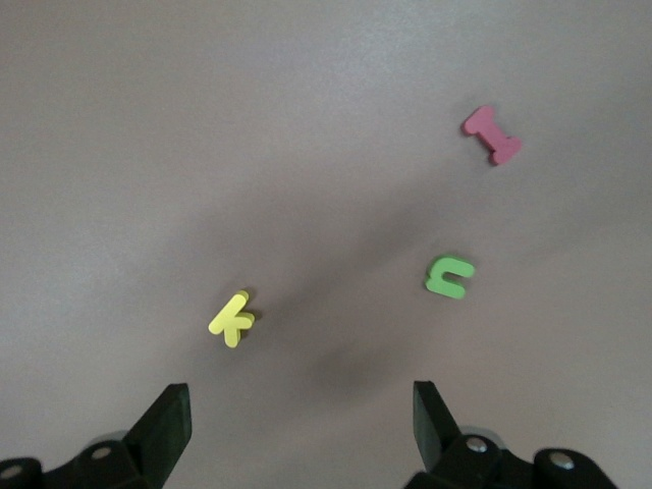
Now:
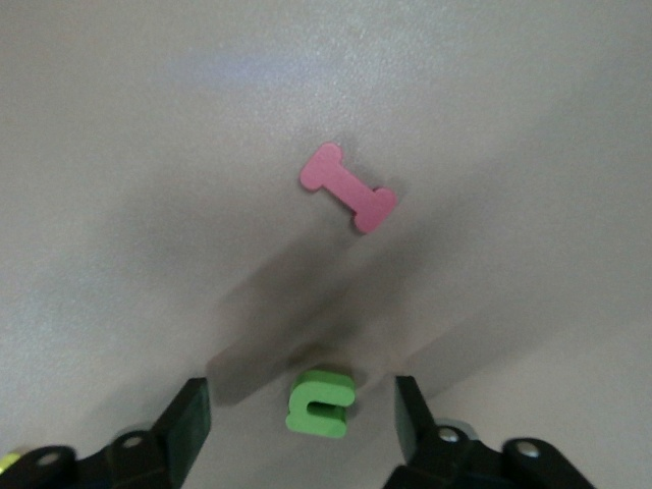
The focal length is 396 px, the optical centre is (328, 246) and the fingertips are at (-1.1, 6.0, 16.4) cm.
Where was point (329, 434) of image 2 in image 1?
[453, 296]
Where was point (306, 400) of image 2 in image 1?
[442, 270]
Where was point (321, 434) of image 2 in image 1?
[448, 295]
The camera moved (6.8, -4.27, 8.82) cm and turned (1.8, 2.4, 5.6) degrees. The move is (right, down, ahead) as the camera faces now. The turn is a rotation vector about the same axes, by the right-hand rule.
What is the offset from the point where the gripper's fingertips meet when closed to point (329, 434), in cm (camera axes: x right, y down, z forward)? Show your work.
Same point in image 1: (453, 296)
Lens distortion: small
Corrected for the turn = (453, 296) rotated by (-1.8, -2.4, -5.6) degrees = (440, 296)
Disparity in y = 296 - 434 = -138 px
Pixels from centre = 296 - 246 = 50 px
Depth = (focal length * move down - pixels from centre * move ahead) / disparity = (396 * (-4.27) - 50 * 8.82) / (-138) = (-1690.92 - 441) / (-138) = -2131.92 / (-138) = 15.4 cm
Right of the camera = (x - centre x) * depth / focal length = (329 - 328) * 15.4 / 396 = 0.0 cm
Down from the camera = (y - centre y) * depth / focal length = (434 - 246) * 15.4 / 396 = 7.3 cm
From the fingertips = (right, down, depth) - fingertips = (0.0, 7.3, 15.4) - (-1.1, 6.0, 16.4) = (1.1, 1.3, -1.0) cm
If I closed now, would that point be between the fingertips? maybe
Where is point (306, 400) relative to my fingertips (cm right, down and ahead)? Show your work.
Same point in image 1: (442, 270)
Lens distortion: small
Corrected for the turn = (442, 270) rotated by (-1.8, -2.4, -5.6) degrees = (427, 272)
Disparity in y = 272 - 400 = -128 px
Pixels from centre = 272 - 246 = 26 px
Depth = (focal length * move down - pixels from centre * move ahead) / disparity = (396 * (-4.27) - 26 * 8.82) / (-128) = (-1690.92 - 229.32) / (-128) = -1920.24 / (-128) = 15.0 cm
Right of the camera = (x - centre x) * depth / focal length = (306 - 328) * 15.0 / 396 = -0.8 cm
Down from the camera = (y - centre y) * depth / focal length = (400 - 246) * 15.0 / 396 = 5.8 cm
From the fingertips = (right, down, depth) - fingertips = (-0.8, 5.8, 15.0) - (-1.1, 6.0, 16.4) = (0.3, -0.2, -1.4) cm
If I closed now, would that point be between the fingertips? yes
